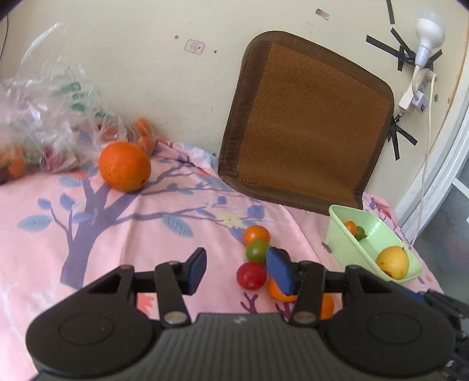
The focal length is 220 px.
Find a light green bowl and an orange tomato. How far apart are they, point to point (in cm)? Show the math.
Light green bowl: at (351, 251), depth ≈ 27.5 cm
Orange tomato: at (254, 233), depth ≈ 25.6 cm
Gap in the image plane ≈ 14.4 cm
Depth gap = 27.5 − 25.6 = 1.9 cm
Total distance = √(gap in the image plane² + depth gap²) = √(14.4² + 1.9²) = 14.5 cm
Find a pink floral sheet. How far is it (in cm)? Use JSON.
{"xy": [67, 229], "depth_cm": 17.3}
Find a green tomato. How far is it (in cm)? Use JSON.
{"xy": [256, 250], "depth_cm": 23.0}
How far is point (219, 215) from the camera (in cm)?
29.7
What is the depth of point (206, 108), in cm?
38.9
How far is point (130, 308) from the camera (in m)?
0.059
